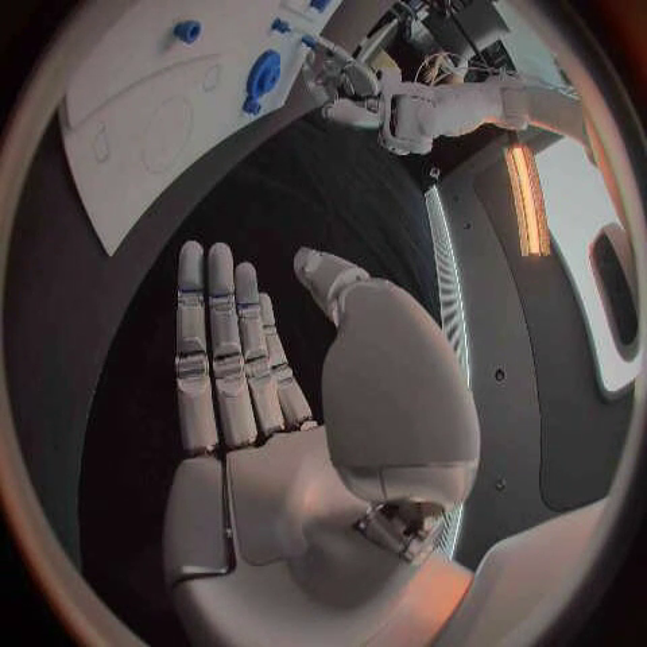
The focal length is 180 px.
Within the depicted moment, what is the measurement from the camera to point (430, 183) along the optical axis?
82.80 inches

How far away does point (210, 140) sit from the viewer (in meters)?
0.164

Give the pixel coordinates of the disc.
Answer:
(263, 72)

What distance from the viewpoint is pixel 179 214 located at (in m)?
0.204

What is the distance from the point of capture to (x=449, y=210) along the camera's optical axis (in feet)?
5.618

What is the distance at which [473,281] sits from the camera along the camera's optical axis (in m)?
1.231

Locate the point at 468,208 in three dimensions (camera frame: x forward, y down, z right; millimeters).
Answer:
(1457, -1037, 1676)

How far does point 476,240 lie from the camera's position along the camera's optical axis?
1293 millimetres

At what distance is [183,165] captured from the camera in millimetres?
146

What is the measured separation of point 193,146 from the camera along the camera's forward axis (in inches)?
5.53
